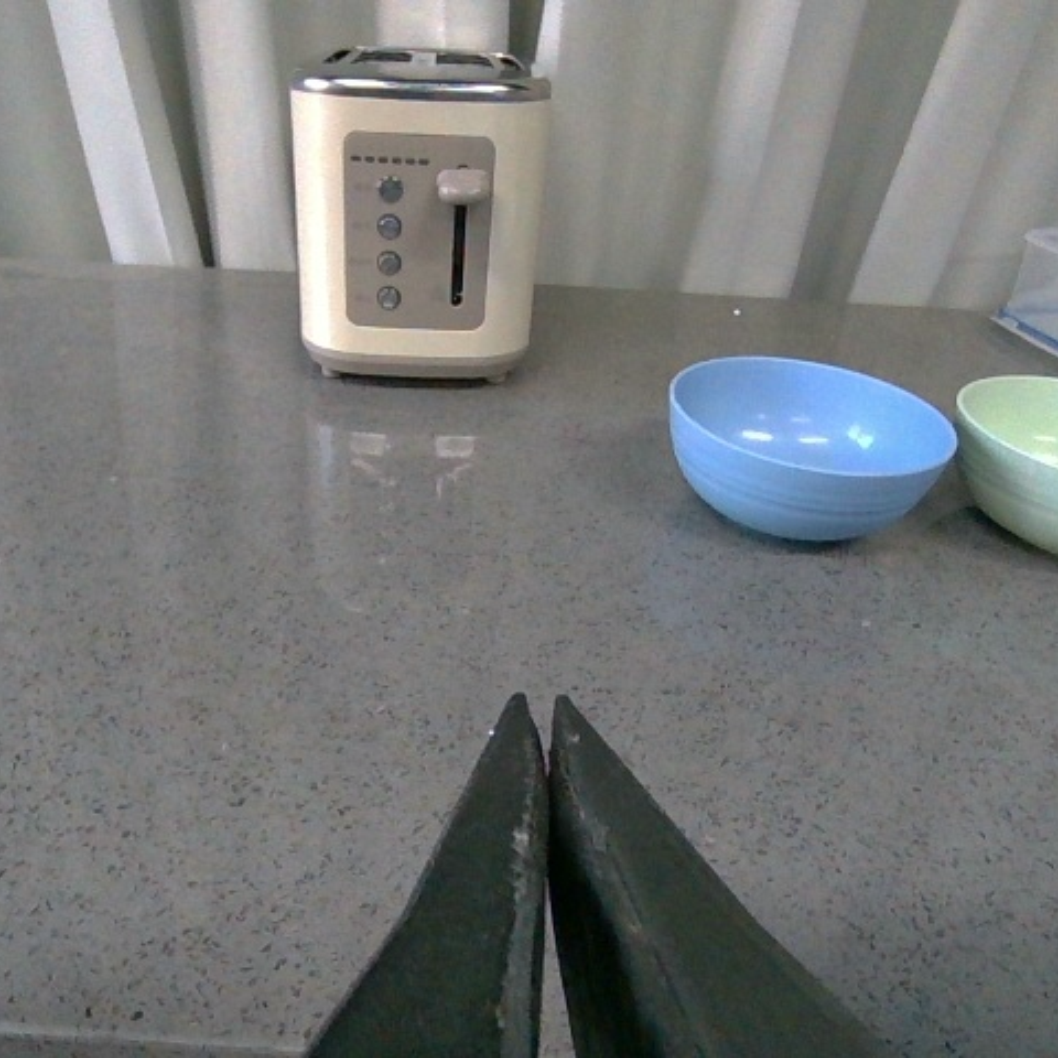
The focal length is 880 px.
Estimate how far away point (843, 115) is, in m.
0.72
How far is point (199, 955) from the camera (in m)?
0.24
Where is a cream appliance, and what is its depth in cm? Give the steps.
Pixel: (417, 144)
Edges: (298, 208), (538, 218)
Apparent size = sqrt((538 - 298)^2 + (218 - 208)^2) = 240 px
Actual size ≈ 14.2 cm
Distance = focal length * actual size / apparent size = 880 * 14.2 / 240 = 52.1 cm
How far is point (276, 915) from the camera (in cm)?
24.7
